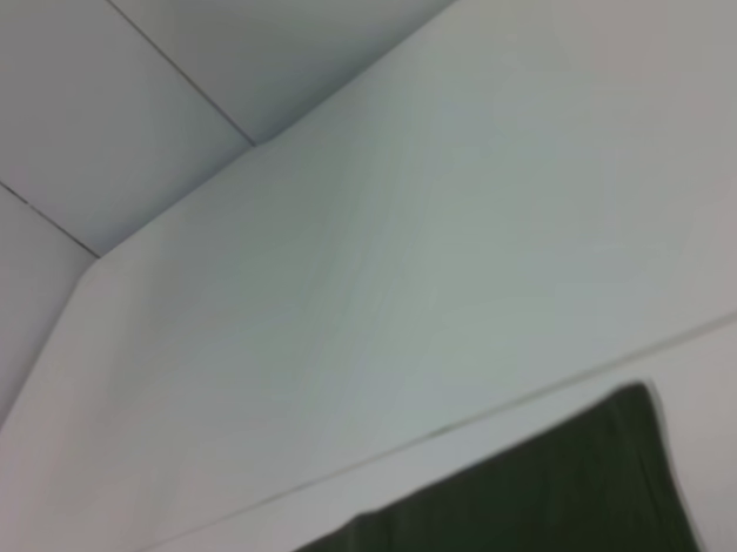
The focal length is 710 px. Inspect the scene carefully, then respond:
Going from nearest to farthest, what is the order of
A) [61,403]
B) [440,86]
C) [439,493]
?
[439,493], [440,86], [61,403]

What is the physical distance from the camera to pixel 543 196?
48.8 centimetres

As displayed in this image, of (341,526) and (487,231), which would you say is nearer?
(341,526)

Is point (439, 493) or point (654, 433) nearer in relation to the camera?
point (654, 433)

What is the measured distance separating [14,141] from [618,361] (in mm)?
942

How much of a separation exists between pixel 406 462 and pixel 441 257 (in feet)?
0.549

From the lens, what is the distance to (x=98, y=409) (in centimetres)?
76.6

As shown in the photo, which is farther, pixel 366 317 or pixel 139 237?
pixel 139 237

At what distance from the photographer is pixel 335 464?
45.1cm

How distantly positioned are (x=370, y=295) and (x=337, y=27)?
453 millimetres

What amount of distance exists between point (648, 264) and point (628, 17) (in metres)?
0.269

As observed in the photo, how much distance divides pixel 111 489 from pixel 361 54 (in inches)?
22.67

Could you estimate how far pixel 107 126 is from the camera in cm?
99.6

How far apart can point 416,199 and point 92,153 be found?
2.029 ft

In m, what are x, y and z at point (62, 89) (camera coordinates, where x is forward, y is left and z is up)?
(0.963, 0.407, 0.248)

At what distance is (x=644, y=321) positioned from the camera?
36.4 cm

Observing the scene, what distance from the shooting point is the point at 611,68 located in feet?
1.745

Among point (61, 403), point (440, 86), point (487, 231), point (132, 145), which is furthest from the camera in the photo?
point (132, 145)

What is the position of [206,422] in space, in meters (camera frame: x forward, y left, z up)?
(0.596, 0.135, -0.122)

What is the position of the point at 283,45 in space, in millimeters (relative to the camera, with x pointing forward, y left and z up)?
(894, 105, 288)

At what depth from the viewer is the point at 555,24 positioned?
63.6 cm

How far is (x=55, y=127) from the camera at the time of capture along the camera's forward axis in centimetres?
100.3

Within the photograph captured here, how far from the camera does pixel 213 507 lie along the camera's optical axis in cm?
50.8
